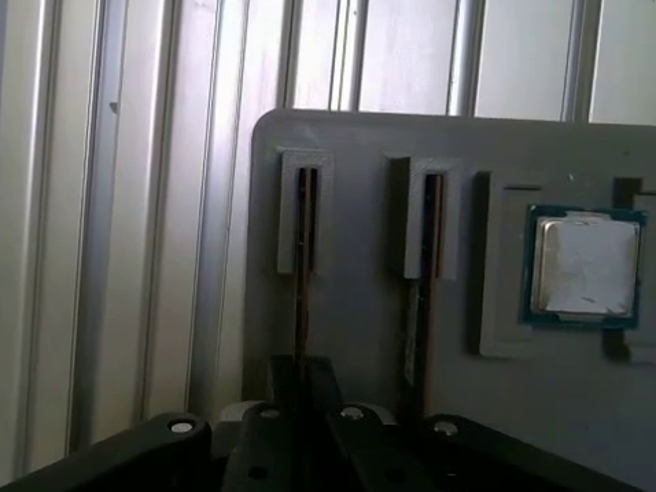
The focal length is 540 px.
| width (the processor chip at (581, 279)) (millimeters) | 36 |
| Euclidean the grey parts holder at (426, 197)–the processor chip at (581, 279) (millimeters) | 55 |
